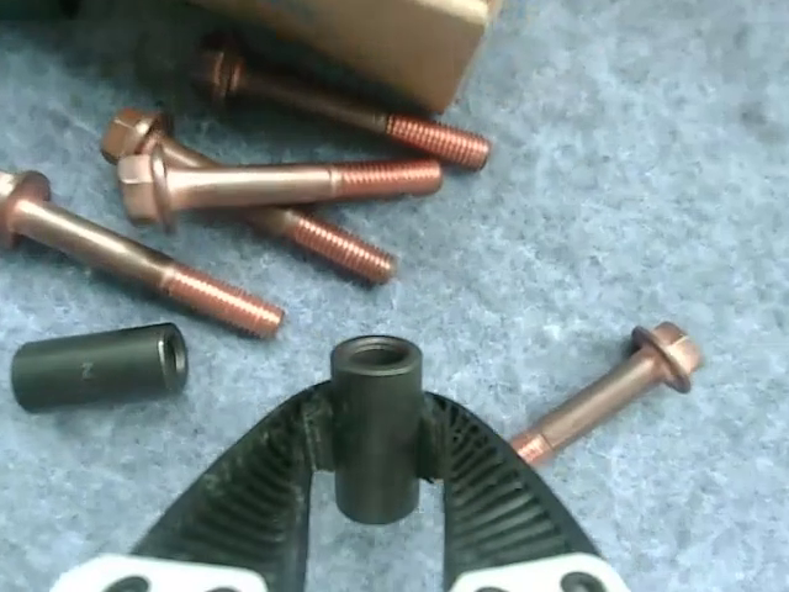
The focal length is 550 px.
Viewed from the camera, which direction does the copper bolt located at (667, 358) move if it trades places with the black cylindrical metal sleeve located at (132, 363): left or right?
left

Suppose a hand passes sideways just in front of the lens, blocking the black cylindrical metal sleeve located at (132, 363) earlier than the copper bolt located at (667, 358). From which side, left or right, did it enter?
left

